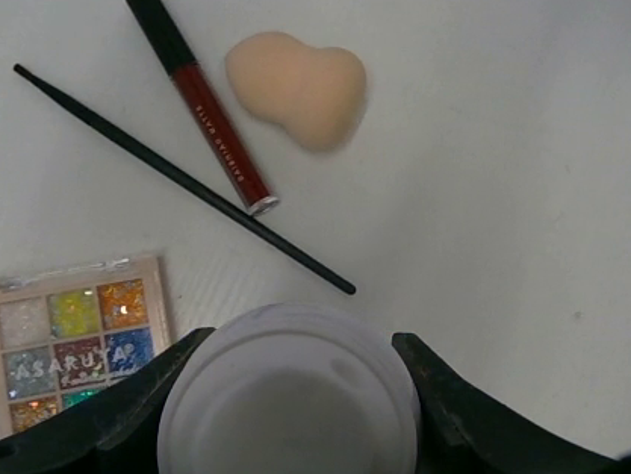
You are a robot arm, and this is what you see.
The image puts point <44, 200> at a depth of 23 centimeters.
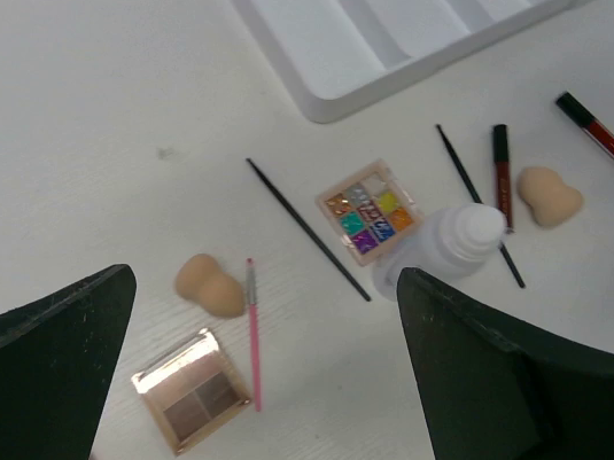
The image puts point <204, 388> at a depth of 33 centimeters.
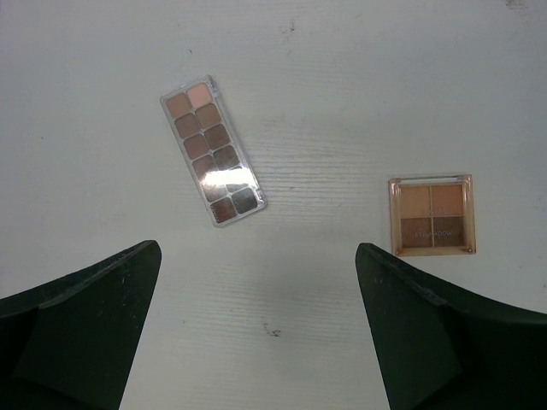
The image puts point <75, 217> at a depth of 31 centimeters.
